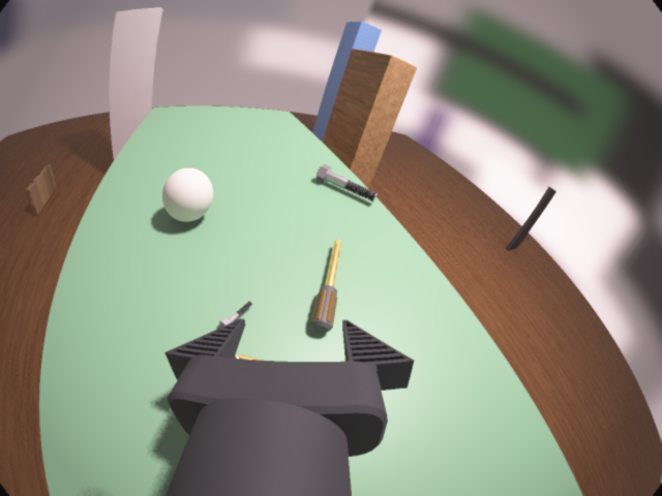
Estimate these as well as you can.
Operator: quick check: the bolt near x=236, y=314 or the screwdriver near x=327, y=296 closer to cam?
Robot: bolt
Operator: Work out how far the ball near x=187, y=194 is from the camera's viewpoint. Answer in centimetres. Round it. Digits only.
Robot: 25
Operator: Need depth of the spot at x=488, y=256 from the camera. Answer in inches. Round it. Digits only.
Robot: 87
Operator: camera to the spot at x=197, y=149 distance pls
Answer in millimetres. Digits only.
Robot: 443
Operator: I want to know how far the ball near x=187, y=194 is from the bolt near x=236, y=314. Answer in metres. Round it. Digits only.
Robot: 0.15
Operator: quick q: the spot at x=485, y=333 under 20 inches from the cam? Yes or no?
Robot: Yes.
